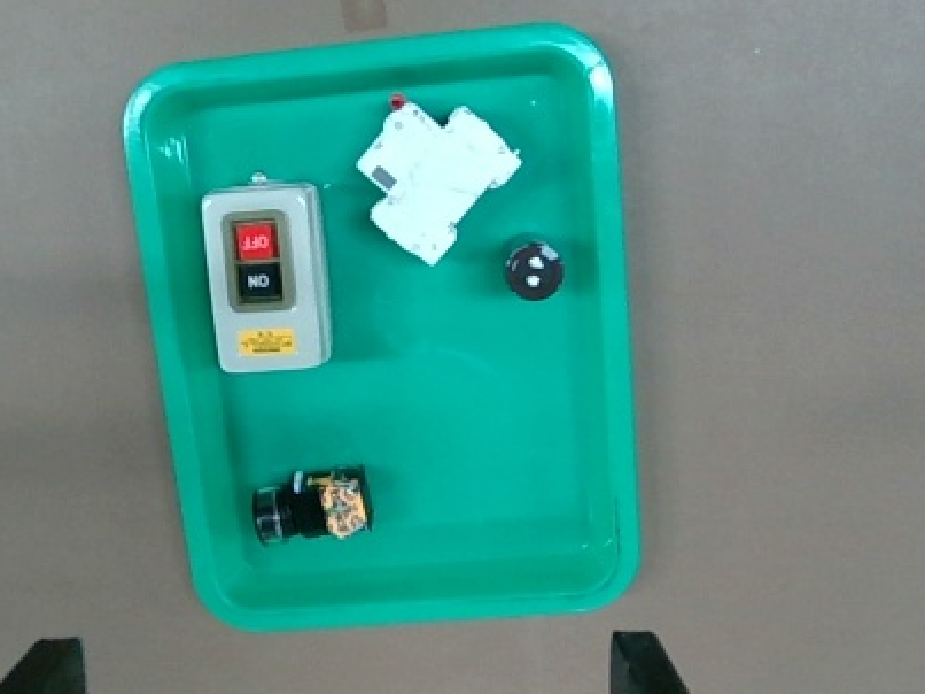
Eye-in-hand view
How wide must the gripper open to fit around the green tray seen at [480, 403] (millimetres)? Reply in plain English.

Edge to edge, the green tray seen at [480, 403] spans 261 mm.

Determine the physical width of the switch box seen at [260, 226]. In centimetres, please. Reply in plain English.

Measured across, the switch box seen at [260, 226] comes to 6.2 cm.

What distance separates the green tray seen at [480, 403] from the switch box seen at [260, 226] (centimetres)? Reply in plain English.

The switch box seen at [260, 226] lies at a distance from the green tray seen at [480, 403] of about 16.8 cm.

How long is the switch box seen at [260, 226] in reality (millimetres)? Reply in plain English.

The longest visible dimension of the switch box seen at [260, 226] is 100 mm.

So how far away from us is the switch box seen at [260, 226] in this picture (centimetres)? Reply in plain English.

The camera is separated from the switch box seen at [260, 226] by 46.4 cm.

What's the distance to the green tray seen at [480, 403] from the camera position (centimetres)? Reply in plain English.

The camera sees the green tray seen at [480, 403] at a depth of 52.8 cm.

